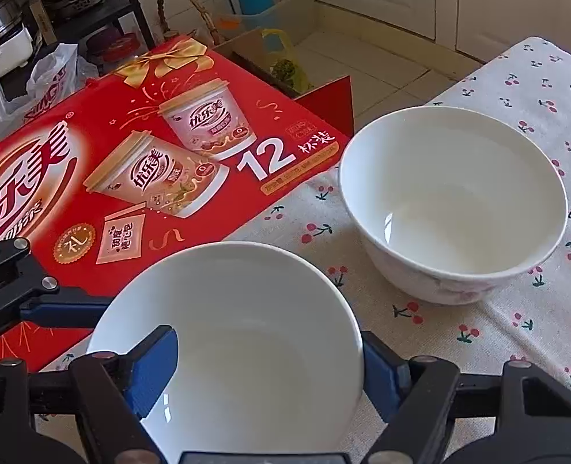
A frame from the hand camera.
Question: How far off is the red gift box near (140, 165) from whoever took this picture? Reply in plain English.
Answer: The distance from the camera to the red gift box near (140, 165) is 35.2 centimeters.

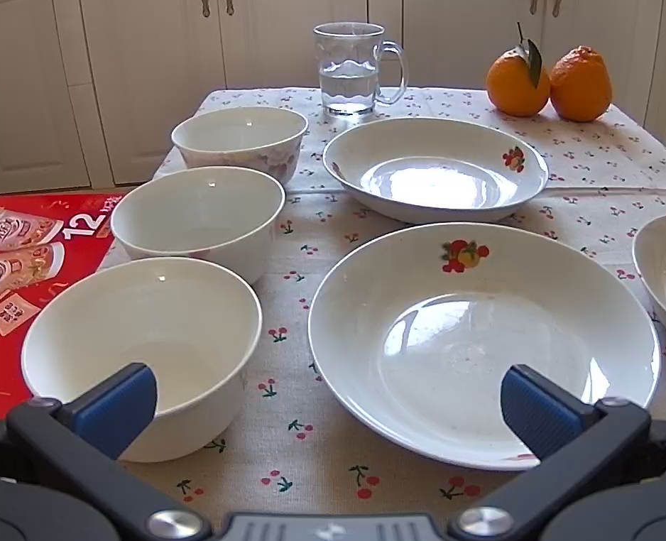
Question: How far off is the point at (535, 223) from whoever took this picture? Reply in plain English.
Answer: The distance from the camera to the point at (535, 223) is 38.4 centimeters.

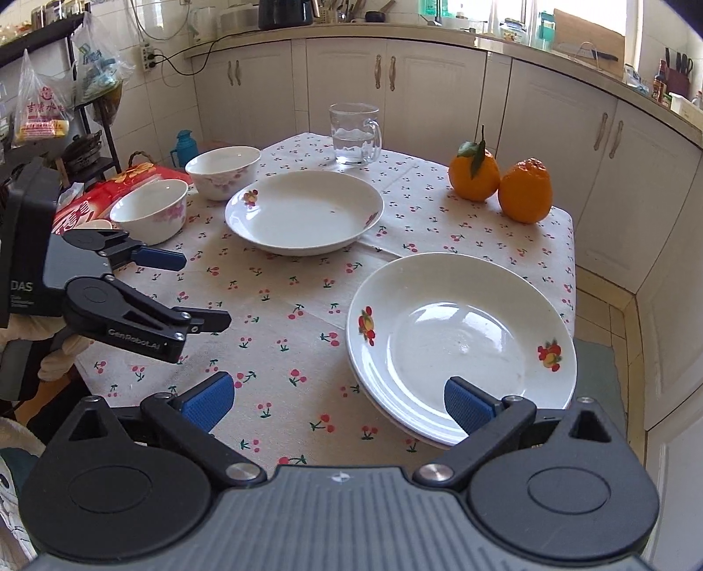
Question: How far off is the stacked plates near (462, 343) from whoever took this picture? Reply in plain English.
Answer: The distance from the camera to the stacked plates near (462, 343) is 24.7 centimeters.

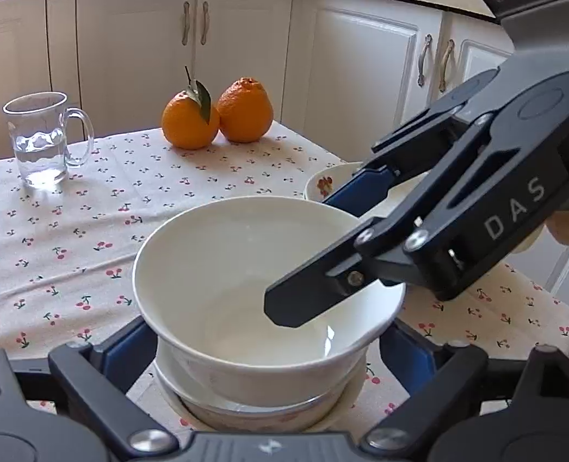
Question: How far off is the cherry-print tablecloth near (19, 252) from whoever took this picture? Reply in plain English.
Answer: The distance from the camera to the cherry-print tablecloth near (19, 252) is 31.4 centimeters.

